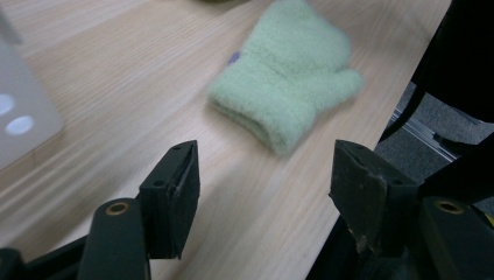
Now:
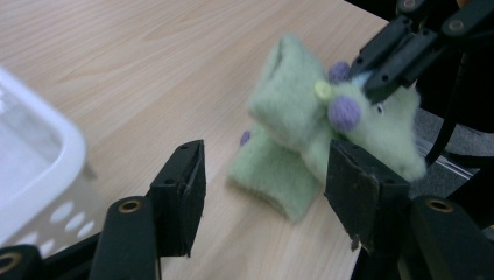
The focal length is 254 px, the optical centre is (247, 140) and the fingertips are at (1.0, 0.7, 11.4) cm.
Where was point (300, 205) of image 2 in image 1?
[288, 135]
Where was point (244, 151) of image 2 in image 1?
[230, 70]
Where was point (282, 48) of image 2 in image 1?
out of view
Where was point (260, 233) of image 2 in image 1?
[238, 166]
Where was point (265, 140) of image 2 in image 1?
[256, 61]
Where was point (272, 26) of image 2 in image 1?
out of view
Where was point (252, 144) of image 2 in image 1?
[241, 63]
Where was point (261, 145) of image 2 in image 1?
[252, 65]
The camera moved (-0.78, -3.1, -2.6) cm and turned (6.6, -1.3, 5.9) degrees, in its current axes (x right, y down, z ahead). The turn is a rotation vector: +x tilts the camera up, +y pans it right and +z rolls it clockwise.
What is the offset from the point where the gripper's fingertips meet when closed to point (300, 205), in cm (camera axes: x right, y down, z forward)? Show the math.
Match in image 1: (288, 135)
Lens distortion: small
Corrected for the turn = (288, 135) rotated by (-6.6, 1.3, -5.9) degrees = (295, 160)
Parallax in y = 160 - 205 = -45 px
Pixels from centre = 160 - 140 = 20 px
Depth = (focal length * move down - pixels from centre * move ahead) / parallax = (254 * (-3.1) - 20 * (-2.6)) / (-45) = (-787.4 - (-52)) / (-45) = -735.4 / (-45) = 16.3 cm
Right of the camera = (x - centre x) * depth / focal length = (300 - 247) * 16.3 / 254 = 3.4 cm
Down from the camera = (y - centre y) * depth / focal length = (205 - 140) * 16.3 / 254 = 4.2 cm
Offset = (right, down, depth) - fingertips = (3.4, 4.2, 16.3) - (1.0, 0.7, 11.4) = (2.4, 3.5, 4.9) cm
Would closing now pinch that exact spot? no
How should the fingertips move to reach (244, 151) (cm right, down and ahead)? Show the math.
Match in image 1: (230, 70)
Lens distortion: small
Corrected for the turn = (230, 70) rotated by (-6.6, 1.3, -5.9) degrees = (231, 102)
Parallax in y = 102 - 151 = -49 px
Pixels from centre = 102 - 140 = -38 px
Depth = (focal length * move down - pixels from centre * move ahead) / parallax = (254 * (-3.1) - (-38) * (-2.6)) / (-49) = (-787.4 - 98.8) / (-49) = -886.2 / (-49) = 18.1 cm
Right of the camera = (x - centre x) * depth / focal length = (244 - 247) * 18.1 / 254 = -0.2 cm
Down from the camera = (y - centre y) * depth / focal length = (151 - 140) * 18.1 / 254 = 0.8 cm
Offset = (right, down, depth) - fingertips = (-0.2, 0.8, 18.1) - (1.0, 0.7, 11.4) = (-1.2, 0.1, 6.7) cm
Would closing now pinch that exact spot? no
